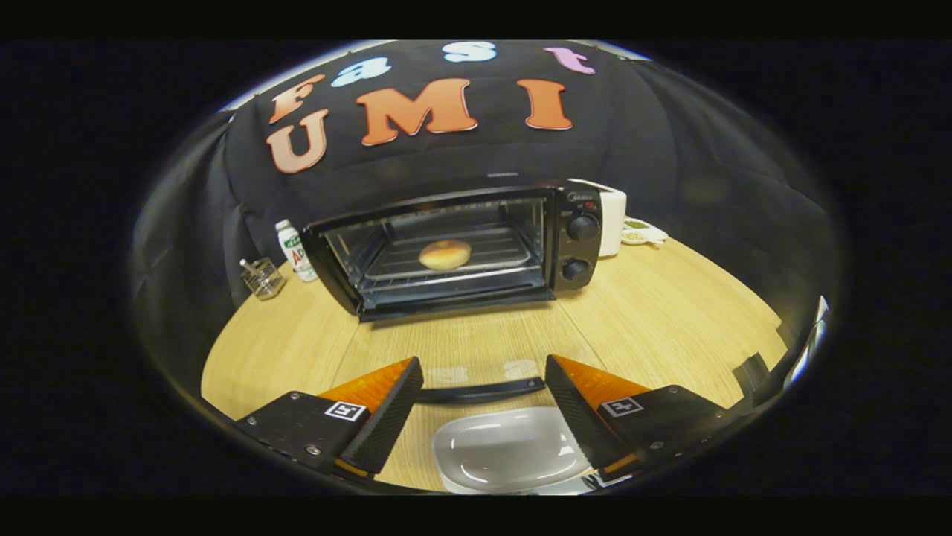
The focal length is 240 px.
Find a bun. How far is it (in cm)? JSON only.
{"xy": [444, 254], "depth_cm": 32.0}
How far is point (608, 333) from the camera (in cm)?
29.5
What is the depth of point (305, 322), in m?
0.37
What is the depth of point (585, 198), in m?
0.25
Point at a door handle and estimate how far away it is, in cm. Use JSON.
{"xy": [480, 391], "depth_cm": 22.2}
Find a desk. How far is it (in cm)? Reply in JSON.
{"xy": [669, 321], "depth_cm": 28.8}
